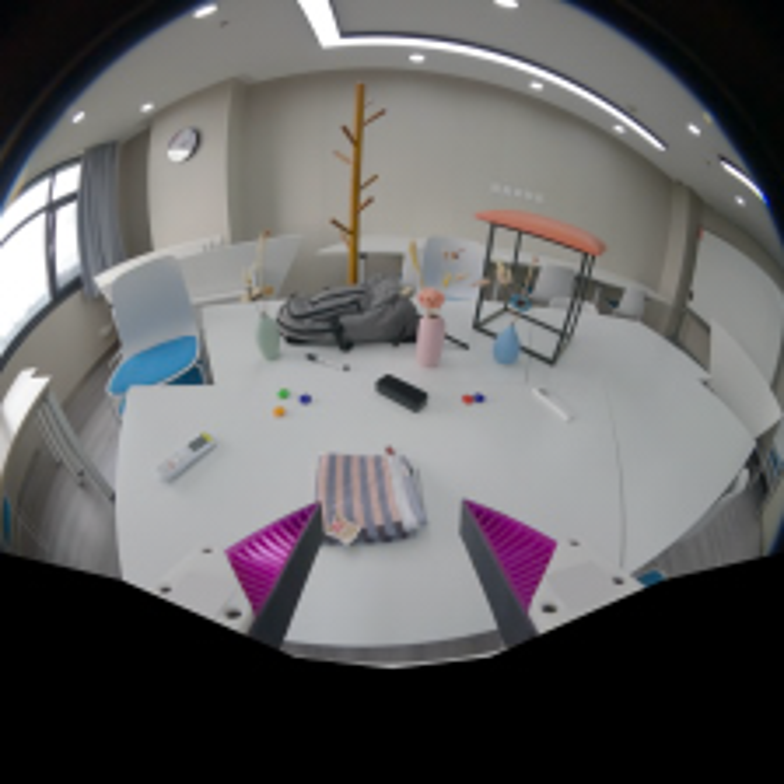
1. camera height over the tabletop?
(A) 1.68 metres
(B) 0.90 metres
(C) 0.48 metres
C
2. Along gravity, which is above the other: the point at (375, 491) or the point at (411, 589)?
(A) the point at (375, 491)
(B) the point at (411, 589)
A
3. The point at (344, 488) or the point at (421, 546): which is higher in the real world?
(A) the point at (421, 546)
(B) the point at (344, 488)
B
